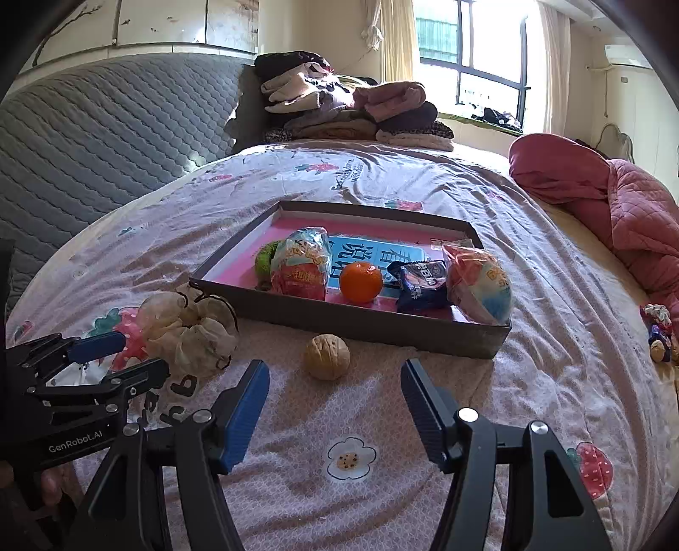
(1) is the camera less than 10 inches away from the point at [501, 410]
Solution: Yep
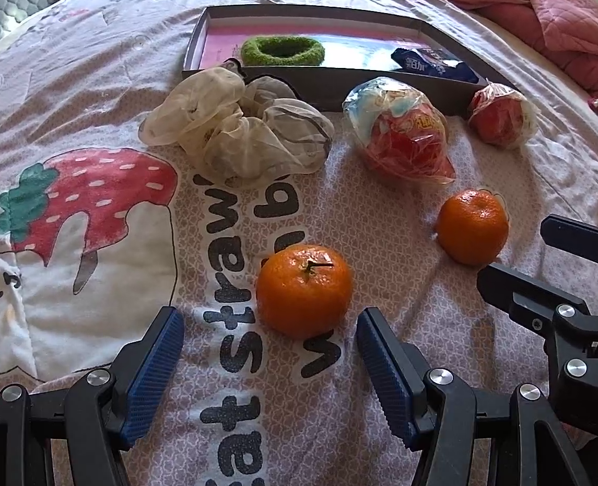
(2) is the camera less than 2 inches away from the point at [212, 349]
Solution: Nope
